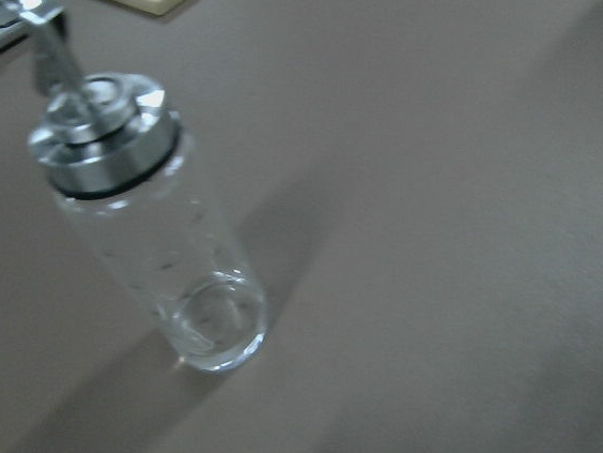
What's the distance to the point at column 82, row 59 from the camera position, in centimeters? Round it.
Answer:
Close to 52cm.
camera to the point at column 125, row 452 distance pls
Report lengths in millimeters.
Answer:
That's 265mm.
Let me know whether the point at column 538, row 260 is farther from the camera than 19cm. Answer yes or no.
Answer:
Yes
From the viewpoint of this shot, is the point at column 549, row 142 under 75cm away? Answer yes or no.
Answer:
Yes
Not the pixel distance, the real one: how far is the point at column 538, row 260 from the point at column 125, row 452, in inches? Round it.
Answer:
Roughly 10in.
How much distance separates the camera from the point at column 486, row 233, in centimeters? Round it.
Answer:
The camera is 31cm from the point at column 486, row 233.
